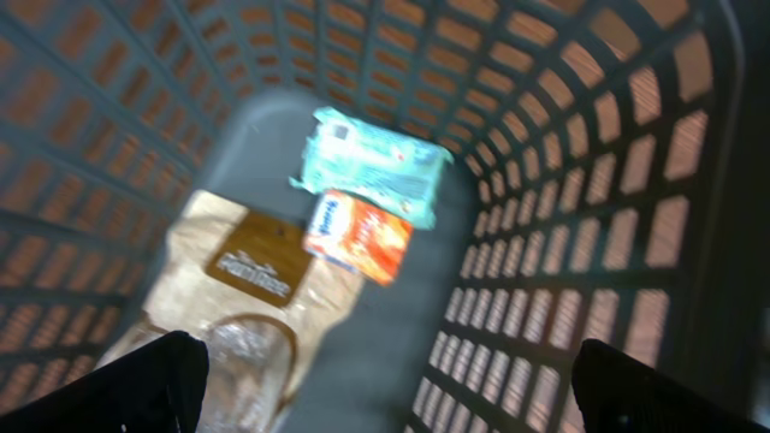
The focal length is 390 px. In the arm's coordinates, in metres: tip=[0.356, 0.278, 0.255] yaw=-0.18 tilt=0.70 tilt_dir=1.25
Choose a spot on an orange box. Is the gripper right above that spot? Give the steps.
Orange box: pixel (356, 235)
Going straight down, the gripper lands at: (351, 324)
Gap right in the picture ≈ 0.001 m
Gap up in the picture ≈ 0.069 m
Picture right, in the arm's axes = (cos(yaw), sin(yaw)) = (cos(-0.18), sin(-0.18)) = (0.984, -0.179)
Picture up, in the arm's axes = (-sin(yaw), cos(yaw)) = (0.179, 0.984)
Move = gap right × picture right + gap up × picture up = 0.001 × (0.984, -0.179) + 0.069 × (0.179, 0.984) = (0.013, 0.068) m
New position = tip + move = (0.356, 0.278) + (0.013, 0.068) = (0.369, 0.346) m
Distance to move = √(0.013² + 0.068²) = 0.069 m
Lined up (within 0.02 m)? 0.069 ≥ 0.02, so no
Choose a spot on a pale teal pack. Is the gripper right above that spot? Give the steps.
Pale teal pack: pixel (369, 161)
Going straight down, the gripper lands at: (351, 324)
Gap right in the picture ≈ 0.011 m
Gap up in the picture ≈ 0.131 m
Picture right, in the arm's axes = (cos(yaw), sin(yaw)) = (cos(-0.18), sin(-0.18)) = (0.984, -0.179)
Picture up, in the arm's axes = (-sin(yaw), cos(yaw)) = (0.179, 0.984)
Move = gap right × picture right + gap up × picture up = 0.011 × (0.984, -0.179) + 0.131 × (0.179, 0.984) = (0.034, 0.127) m
New position = tip + move = (0.356, 0.278) + (0.034, 0.127) = (0.390, 0.405) m
Distance to move = √(0.034² + 0.127²) = 0.131 m
Lined up (within 0.02 m)? 0.131 ≥ 0.02, so no
